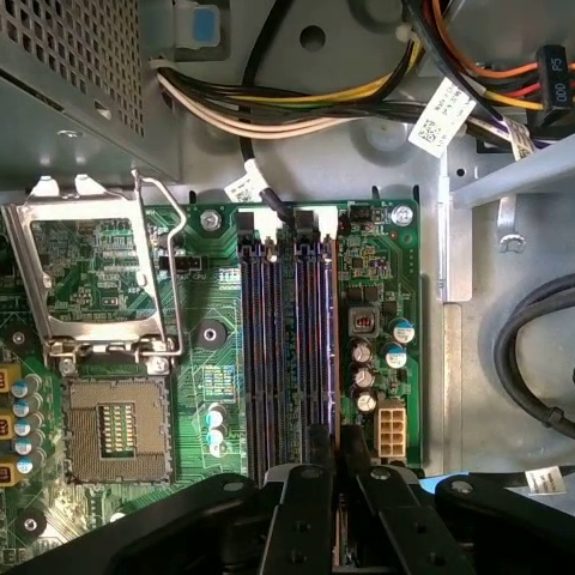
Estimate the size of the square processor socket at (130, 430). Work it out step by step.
True size: about 4.0 cm
Opposite edges: (68, 432), (169, 429)
Size in the image = sqrt((169 - 68)^2 + (432 - 429)^2) = 101 px
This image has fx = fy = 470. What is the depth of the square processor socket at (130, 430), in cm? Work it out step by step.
Distance = focal length * true size / size in the image = 470 * 4.0 / 101 = 18.6 cm
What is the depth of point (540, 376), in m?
0.197
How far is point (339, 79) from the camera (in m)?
0.185
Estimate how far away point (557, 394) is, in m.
0.197
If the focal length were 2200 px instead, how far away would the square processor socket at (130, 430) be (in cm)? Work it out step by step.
Distance = focal length * true size / size in the image = 2200 * 4.0 / 101 = 87.1 cm
